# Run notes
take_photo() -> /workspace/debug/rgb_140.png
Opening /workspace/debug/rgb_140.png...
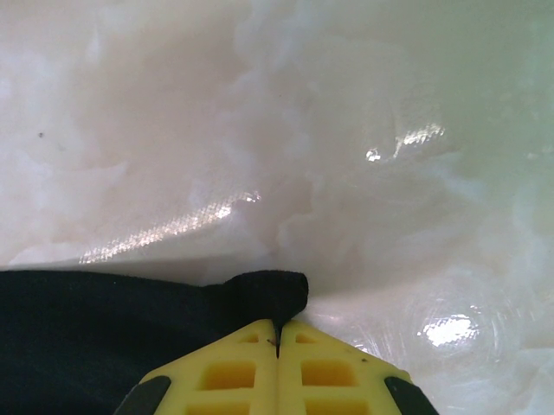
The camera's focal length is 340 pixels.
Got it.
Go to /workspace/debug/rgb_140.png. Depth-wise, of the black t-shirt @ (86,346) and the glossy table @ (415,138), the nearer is the glossy table.
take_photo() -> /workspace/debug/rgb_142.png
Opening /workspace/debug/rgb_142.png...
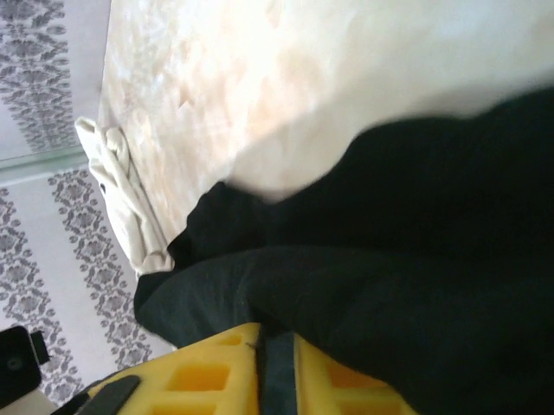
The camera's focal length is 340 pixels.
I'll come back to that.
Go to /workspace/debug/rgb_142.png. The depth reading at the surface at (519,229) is 2.7 in.
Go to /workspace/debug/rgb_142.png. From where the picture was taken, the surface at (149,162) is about 13.4 in away.
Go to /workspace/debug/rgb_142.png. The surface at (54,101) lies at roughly 16.8 in from the camera.
